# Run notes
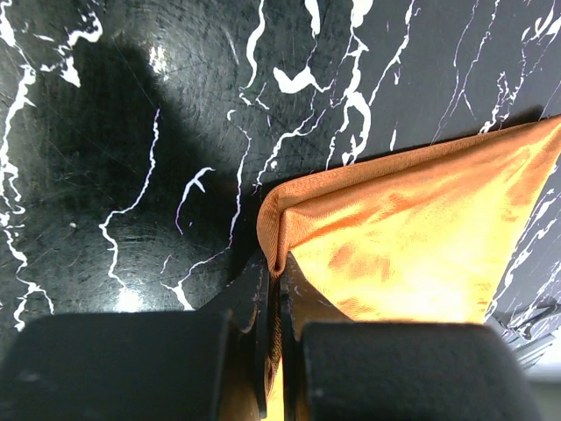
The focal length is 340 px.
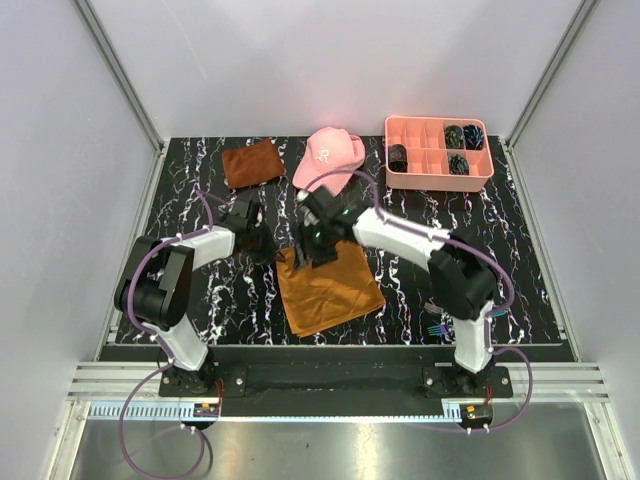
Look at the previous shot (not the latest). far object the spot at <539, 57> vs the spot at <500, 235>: the spot at <500, 235>
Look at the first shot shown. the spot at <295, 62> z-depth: 11.4 cm
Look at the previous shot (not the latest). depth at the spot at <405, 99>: 14.7 cm
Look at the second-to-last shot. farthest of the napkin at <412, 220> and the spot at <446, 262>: the spot at <446, 262>
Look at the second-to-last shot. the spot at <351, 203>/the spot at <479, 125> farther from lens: the spot at <479, 125>
